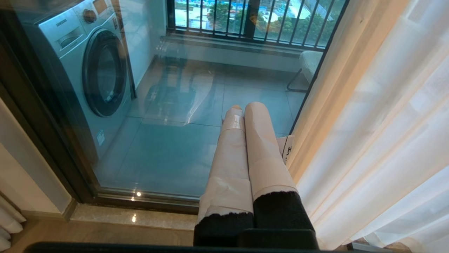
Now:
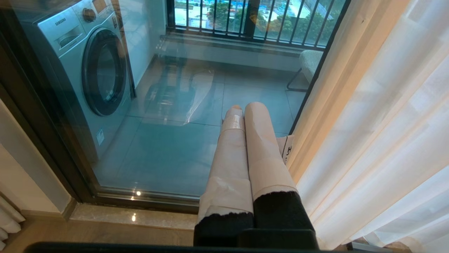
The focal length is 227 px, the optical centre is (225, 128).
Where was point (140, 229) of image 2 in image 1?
[141, 229]
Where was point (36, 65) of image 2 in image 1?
[37, 66]
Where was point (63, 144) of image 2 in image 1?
[63, 144]
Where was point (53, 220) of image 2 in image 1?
[54, 220]
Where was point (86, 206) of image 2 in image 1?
[86, 207]
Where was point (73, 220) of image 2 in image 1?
[74, 220]
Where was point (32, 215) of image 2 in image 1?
[33, 216]
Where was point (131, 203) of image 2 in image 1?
[131, 204]
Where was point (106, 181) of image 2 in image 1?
[107, 182]
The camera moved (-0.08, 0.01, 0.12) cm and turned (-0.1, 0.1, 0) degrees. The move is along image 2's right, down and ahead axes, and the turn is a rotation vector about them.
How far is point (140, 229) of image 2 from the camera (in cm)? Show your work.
Same point in image 1: (141, 229)
Lens distortion: small
Corrected for the turn = (141, 229) rotated by (0.1, -0.1, 0) degrees = (141, 229)
Shift in x = 141 − 140 = 1 px, too small to triangulate
Depth by eye ≈ 109.1 cm
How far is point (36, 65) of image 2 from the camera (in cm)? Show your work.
Same point in image 1: (37, 66)
Lens distortion: small
Corrected for the turn = (37, 66) rotated by (0.1, -0.1, 0) degrees = (36, 65)
Shift in x = 36 − 36 = 0 px, too small to triangulate
Depth by eye ≈ 63.7 cm
